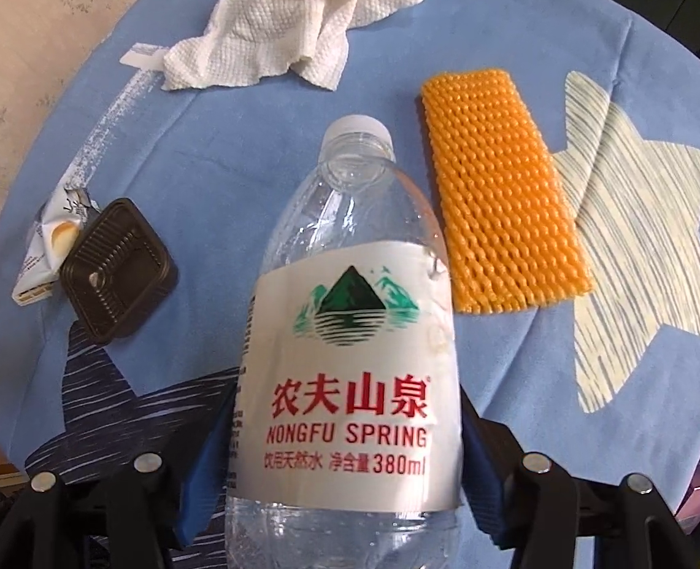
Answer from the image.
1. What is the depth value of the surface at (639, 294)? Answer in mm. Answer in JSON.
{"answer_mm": 173}
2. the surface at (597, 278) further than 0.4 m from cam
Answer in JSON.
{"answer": false}
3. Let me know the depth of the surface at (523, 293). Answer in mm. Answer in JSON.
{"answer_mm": 162}
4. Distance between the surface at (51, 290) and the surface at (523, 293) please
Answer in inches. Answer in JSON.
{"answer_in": 11.0}
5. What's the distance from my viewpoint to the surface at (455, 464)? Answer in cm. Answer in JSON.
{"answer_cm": 8.5}
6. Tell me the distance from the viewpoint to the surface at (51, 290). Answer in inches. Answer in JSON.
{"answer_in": 7.6}
